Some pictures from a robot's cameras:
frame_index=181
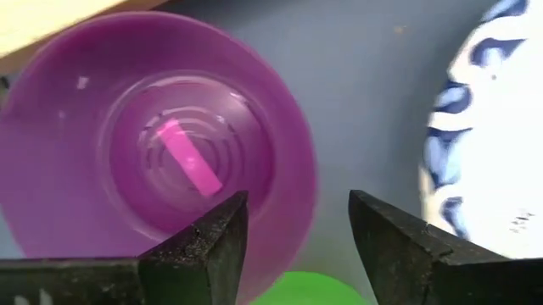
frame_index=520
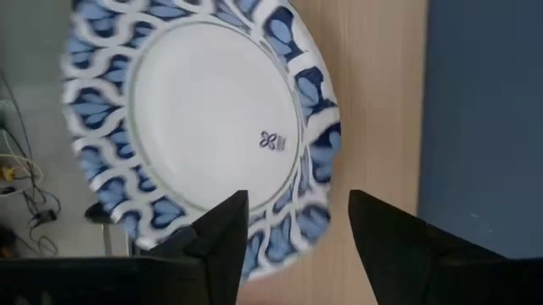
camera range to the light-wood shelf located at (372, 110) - 0.15 m
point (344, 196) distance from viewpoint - 0.17 m
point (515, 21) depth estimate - 0.15 m
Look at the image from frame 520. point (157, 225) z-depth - 0.19 m
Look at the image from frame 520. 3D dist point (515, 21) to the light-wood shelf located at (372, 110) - 0.09 m
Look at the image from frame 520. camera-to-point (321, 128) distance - 0.12 m
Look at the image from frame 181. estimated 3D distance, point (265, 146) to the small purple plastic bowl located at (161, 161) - 0.05 m
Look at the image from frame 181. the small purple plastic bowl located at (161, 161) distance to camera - 0.13 m
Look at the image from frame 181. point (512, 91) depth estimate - 0.13 m
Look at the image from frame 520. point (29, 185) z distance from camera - 1.91 m
